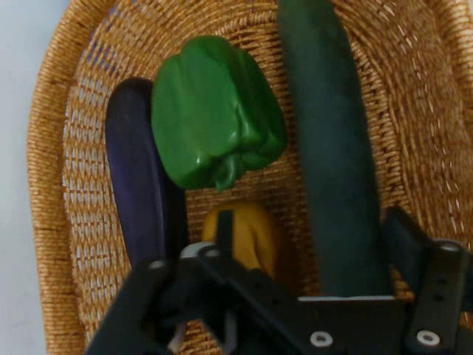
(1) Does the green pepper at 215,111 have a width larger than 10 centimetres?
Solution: nope
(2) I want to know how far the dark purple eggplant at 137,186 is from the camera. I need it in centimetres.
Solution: 27.4 centimetres.
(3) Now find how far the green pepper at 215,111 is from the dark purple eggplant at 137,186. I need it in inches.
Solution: I get 2.9 inches.
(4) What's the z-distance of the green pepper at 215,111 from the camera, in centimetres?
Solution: Roughly 23.5 centimetres from the viewpoint.
